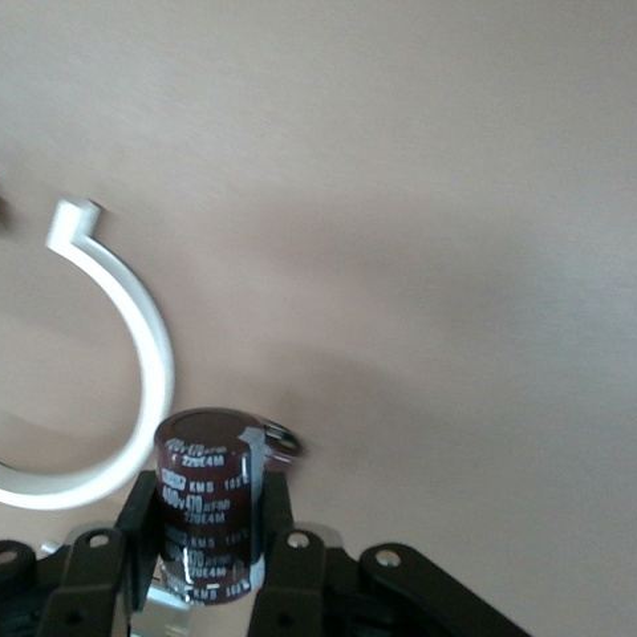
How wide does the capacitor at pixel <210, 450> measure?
1.0 in
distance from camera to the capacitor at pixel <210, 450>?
5.1 in
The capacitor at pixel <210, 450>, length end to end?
2.0 in
